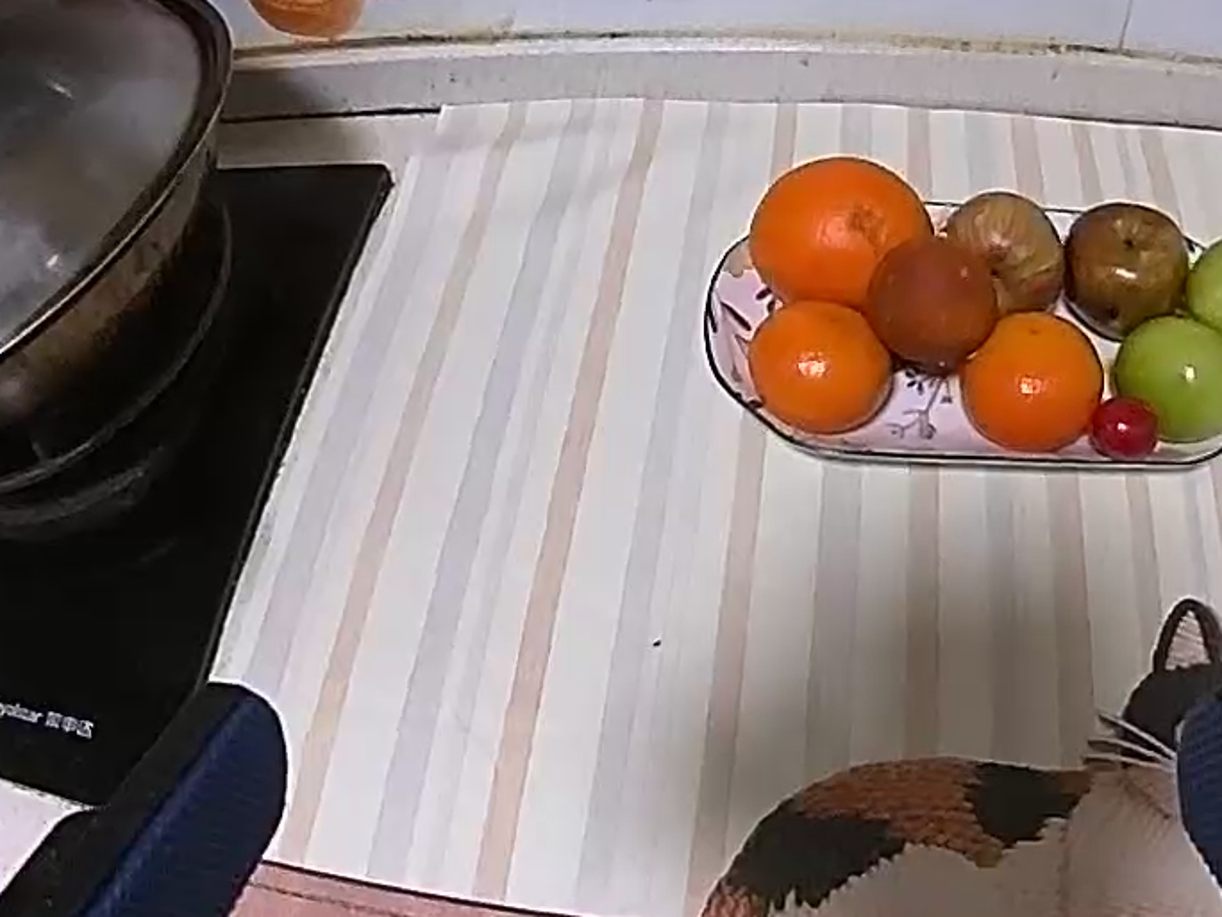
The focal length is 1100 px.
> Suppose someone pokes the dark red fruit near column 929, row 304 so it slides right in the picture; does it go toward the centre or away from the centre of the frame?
away from the centre
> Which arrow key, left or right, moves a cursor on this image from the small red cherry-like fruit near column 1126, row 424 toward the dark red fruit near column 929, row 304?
left
